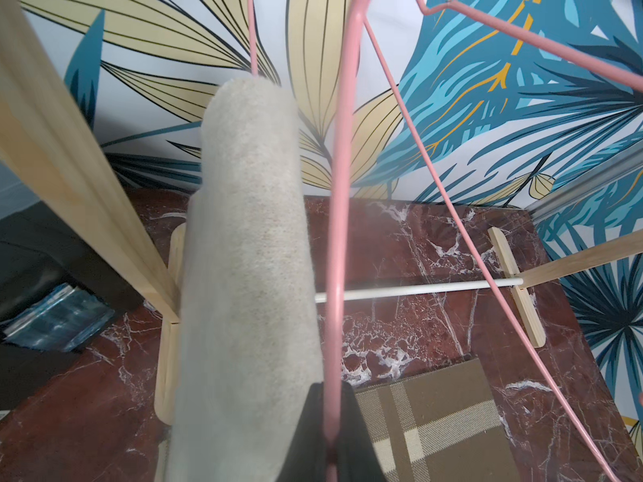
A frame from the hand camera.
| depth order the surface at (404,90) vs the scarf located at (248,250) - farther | surface at (404,90) |
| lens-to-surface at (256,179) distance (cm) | 14.9 |
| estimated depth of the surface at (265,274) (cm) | 13.3 |
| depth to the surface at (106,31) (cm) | 23.1 |
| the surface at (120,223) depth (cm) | 14.0 |
